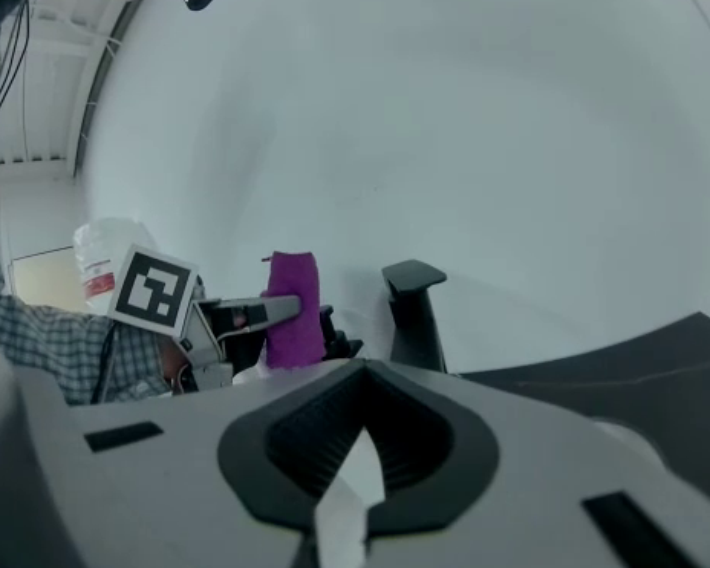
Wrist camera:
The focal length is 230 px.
Query: What is the depth separation between the spot at pixel column 398, row 205 and the spot at pixel column 294, row 161, the farther of the two?
(a) 0.096 m (b) 0.044 m (c) 0.211 m
Result: b
Query: Which of the spot at pixel column 404, row 65 or the spot at pixel column 495, row 369 is the shorter distance from the camera?
(a) the spot at pixel column 495, row 369 (b) the spot at pixel column 404, row 65
Result: b
Query: How far is the spot at pixel column 394, row 306 from where the picture was taken?
(a) 0.249 m (b) 0.163 m
Result: a
Query: So is the spot at pixel column 441, row 238 further from the camera than 0.41 m, would you say?
(a) No (b) Yes
Result: a
Query: Let me know the depth of the spot at pixel column 426, row 250.
(a) 0.282 m (b) 0.144 m (c) 0.038 m (d) 0.074 m
Result: a
